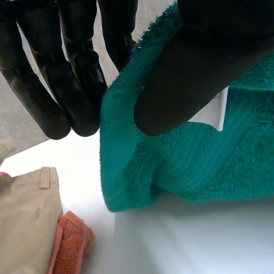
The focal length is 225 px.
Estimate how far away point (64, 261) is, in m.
0.214
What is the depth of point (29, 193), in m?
0.317
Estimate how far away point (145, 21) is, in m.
0.583
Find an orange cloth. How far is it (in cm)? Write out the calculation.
Position in the image: (72, 242)
Edge pixels: (55, 241), (89, 249)
Apparent size = √((89 − 55)² + (249 − 241)²) = 35 px
Physical size ≈ 3.5 cm
Distance = focal length × physical size / apparent size = 225 × 3.5 / 35 = 22.5 cm
